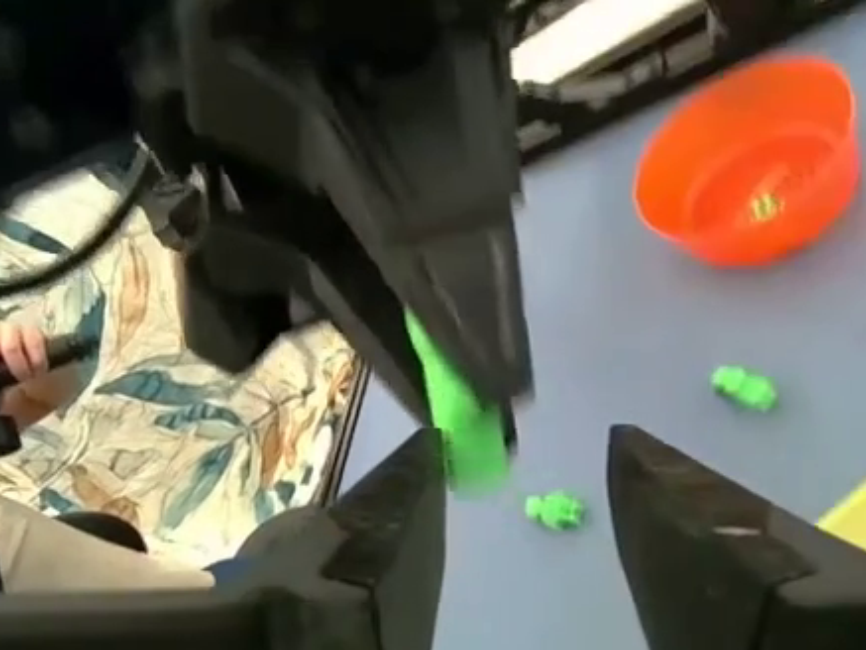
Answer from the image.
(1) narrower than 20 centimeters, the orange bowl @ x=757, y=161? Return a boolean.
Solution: True
